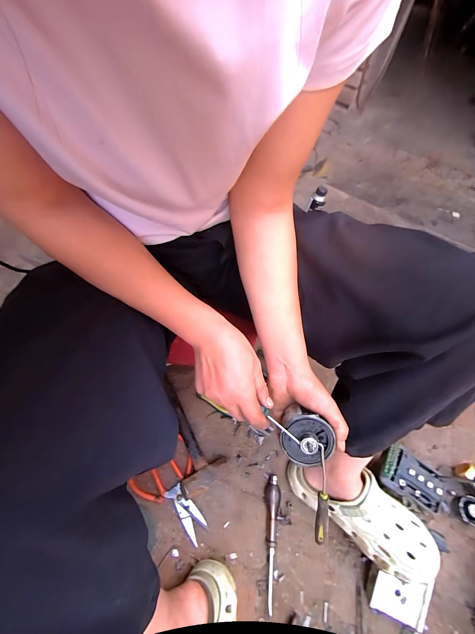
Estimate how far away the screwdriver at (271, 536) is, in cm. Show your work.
Opposite edges: (271, 473), (271, 620)
Actual span parallel to the image plane ≈ 28.2 cm
Span in the image = 620 − 473 = 147 px
Focal length ≈ 260 px
Depth = focal length × actual span ÷ span in the image = 260 × 28.2 ÷ 147 = 49.9 cm
